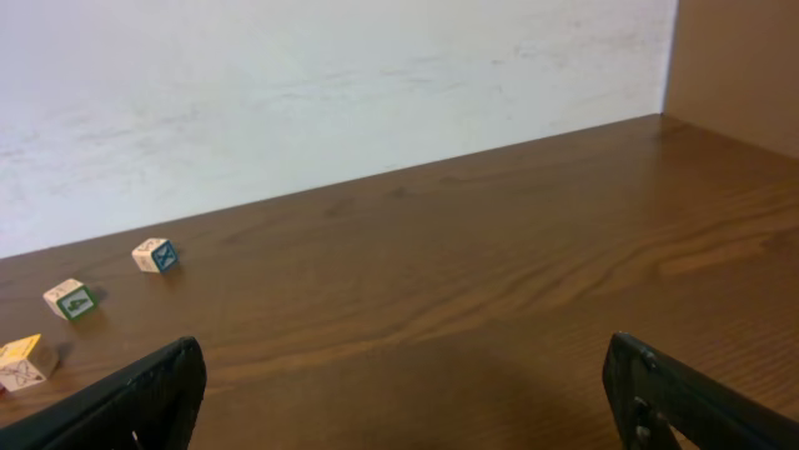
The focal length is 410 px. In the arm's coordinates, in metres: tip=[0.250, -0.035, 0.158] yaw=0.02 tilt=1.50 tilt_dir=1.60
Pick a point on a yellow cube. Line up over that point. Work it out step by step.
Yellow cube: pixel (23, 360)
Where the gripper would land: below the picture
Error right in the picture ≈ -0.338 m
Error up in the picture ≈ 0.171 m
Picture right, in the arm's axes = (cos(yaw), sin(yaw)) = (cos(0.02), sin(0.02)) = (1.000, 0.020)
Picture up, in the arm's axes = (-sin(yaw), cos(yaw)) = (-0.020, 1.000)
Move = error right × picture right + error up × picture up = -0.338 × (1.000, 0.020) + 0.171 × (-0.020, 1.000) = (-0.341, 0.164) m
New position = tip + move = (0.250, -0.035) + (-0.341, 0.164) = (-0.091, 0.129) m
Distance to move = √((-0.341)² + 0.164²) = 0.378 m
Already lined up (within 0.02 m)? 0.378 ≥ 0.02, so no
